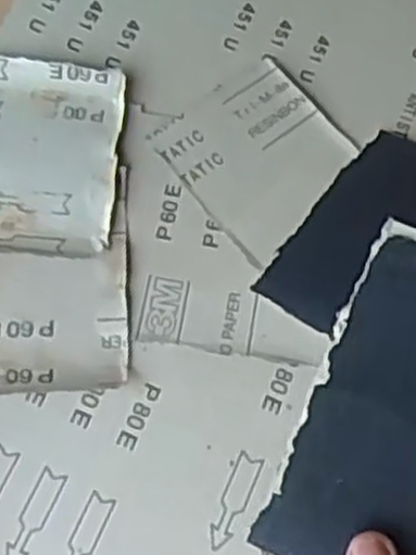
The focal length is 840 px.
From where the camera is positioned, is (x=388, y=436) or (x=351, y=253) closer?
(x=388, y=436)

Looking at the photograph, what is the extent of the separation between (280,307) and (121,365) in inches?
4.07

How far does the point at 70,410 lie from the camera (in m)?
0.50

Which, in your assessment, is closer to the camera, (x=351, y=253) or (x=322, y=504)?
(x=322, y=504)

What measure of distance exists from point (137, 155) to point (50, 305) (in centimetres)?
11.9

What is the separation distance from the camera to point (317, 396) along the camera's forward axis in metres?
0.38

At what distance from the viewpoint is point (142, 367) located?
509 mm

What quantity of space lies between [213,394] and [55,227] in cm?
14.5

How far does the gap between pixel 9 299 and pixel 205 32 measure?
0.798 ft

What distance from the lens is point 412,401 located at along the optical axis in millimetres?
372

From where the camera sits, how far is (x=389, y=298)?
1.246 feet

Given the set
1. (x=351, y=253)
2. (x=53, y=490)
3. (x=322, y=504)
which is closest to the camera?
(x=322, y=504)

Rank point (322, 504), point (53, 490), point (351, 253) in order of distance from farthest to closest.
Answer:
point (351, 253) → point (53, 490) → point (322, 504)

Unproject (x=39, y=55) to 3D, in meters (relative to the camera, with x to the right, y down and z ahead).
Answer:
(-0.118, -0.155, 0.580)

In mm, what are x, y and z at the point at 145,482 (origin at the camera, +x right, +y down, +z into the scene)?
(-36, 114, 484)

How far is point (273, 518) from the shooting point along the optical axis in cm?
36.2

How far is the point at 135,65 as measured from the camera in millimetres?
586

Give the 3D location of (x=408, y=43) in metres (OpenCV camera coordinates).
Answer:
(0.148, -0.172, 0.612)

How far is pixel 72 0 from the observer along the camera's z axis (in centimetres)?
59.3

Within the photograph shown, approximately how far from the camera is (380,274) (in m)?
0.38

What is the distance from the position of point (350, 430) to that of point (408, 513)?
4.0 cm

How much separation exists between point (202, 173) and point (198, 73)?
83 mm
